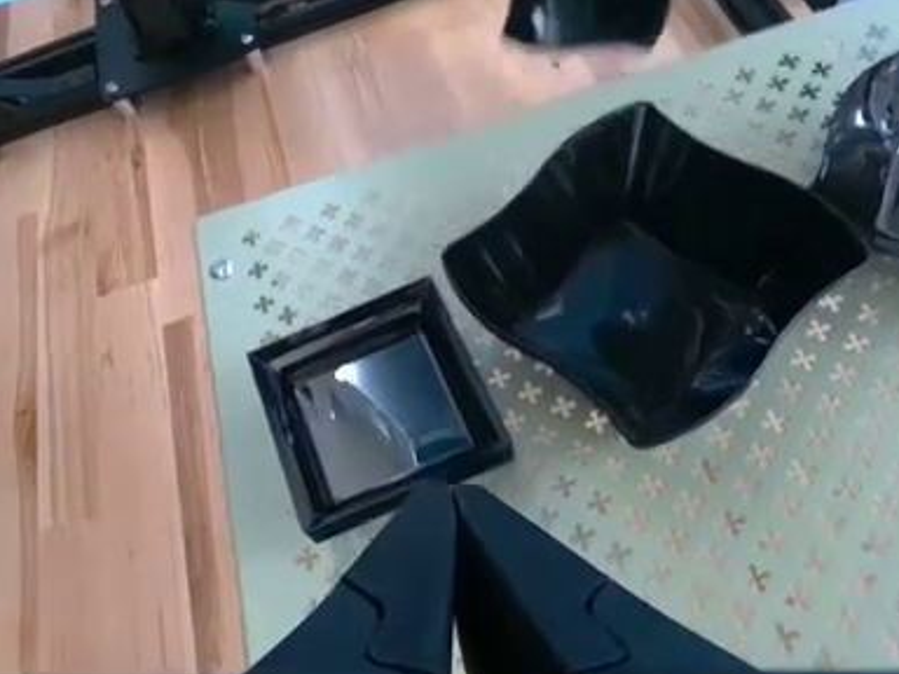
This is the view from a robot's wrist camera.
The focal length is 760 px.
What does the wavy-edged black plate at 644,267 measure across? In metres, please.
Answer:
0.087 meters
Determine the distance from the wavy-edged black plate at 644,267 to the square black mini plate at 385,424. In metres, please.
Answer:
0.099 meters
